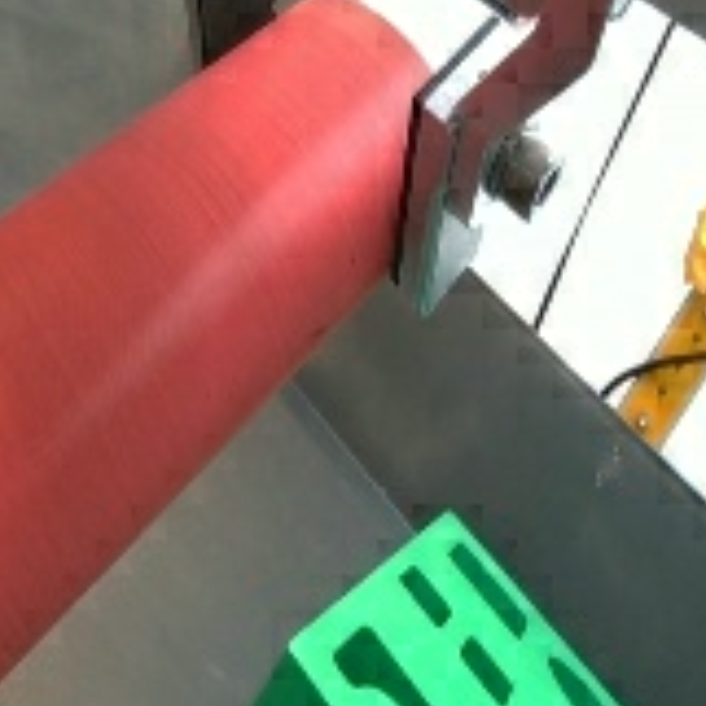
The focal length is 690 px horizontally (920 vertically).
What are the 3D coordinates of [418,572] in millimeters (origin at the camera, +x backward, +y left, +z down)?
(-380, -35, 88)

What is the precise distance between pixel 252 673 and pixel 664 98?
2.304 meters

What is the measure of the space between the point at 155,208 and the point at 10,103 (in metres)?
0.379

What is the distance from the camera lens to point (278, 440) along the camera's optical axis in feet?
1.624

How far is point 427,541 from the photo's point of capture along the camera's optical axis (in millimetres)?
411

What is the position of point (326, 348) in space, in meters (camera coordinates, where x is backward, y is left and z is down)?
(-0.582, 0.023, -0.003)

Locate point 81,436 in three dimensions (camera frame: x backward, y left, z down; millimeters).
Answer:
(-92, 37, 9)

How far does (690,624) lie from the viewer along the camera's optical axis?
494 mm

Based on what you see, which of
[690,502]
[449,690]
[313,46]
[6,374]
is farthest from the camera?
[690,502]

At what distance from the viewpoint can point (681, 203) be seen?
2.202m

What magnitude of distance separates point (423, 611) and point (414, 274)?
0.817 ft

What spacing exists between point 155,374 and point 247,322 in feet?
0.052

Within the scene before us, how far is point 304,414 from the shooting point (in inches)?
22.00

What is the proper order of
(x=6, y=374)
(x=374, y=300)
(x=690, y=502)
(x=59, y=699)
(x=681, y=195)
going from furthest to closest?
(x=681, y=195) > (x=374, y=300) > (x=690, y=502) > (x=59, y=699) > (x=6, y=374)

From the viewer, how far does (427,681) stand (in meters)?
0.310

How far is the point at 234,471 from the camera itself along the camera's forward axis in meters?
0.428

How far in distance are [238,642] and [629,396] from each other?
1.224 feet

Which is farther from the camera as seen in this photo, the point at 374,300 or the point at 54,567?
the point at 374,300

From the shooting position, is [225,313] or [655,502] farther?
[655,502]

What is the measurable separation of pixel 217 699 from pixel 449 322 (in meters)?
0.325

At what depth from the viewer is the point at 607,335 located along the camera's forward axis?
7.368ft

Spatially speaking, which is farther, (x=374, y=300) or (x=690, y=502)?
(x=374, y=300)

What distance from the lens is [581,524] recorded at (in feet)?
1.705
